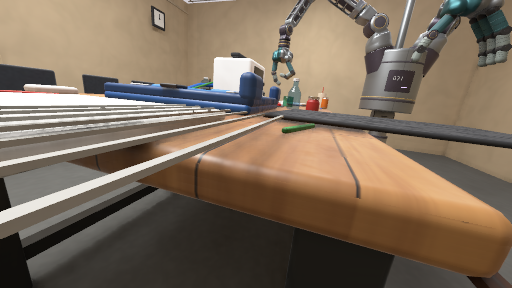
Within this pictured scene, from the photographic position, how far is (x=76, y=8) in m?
2.683

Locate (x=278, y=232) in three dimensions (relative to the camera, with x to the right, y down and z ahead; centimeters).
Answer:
(14.1, 55.5, 114.2)

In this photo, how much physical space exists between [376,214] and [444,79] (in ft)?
16.425

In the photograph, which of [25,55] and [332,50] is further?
[332,50]

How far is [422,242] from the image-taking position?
11.8 centimetres

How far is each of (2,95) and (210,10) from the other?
543.9 cm

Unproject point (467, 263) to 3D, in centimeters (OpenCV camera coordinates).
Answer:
(13.1, 7.4, 11.3)

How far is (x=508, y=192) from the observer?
2.113 metres

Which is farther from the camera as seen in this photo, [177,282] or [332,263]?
[177,282]

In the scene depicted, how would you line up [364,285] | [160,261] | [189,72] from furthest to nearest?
[189,72], [160,261], [364,285]

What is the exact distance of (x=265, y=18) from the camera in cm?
421.3

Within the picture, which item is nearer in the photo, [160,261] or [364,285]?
[364,285]

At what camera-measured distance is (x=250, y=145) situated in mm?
210

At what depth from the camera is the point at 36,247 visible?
72.2 cm

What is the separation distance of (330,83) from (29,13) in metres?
4.851

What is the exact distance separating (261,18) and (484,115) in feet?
14.906

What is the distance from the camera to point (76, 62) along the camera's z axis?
9.123 feet

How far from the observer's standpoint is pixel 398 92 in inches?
48.66

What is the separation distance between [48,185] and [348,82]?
15.537 feet

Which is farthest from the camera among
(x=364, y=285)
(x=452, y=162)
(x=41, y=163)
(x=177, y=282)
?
(x=452, y=162)

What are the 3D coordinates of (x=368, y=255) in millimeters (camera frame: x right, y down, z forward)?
(112, 111, 181)

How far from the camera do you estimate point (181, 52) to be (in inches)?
188.17

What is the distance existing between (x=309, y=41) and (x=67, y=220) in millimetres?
4614
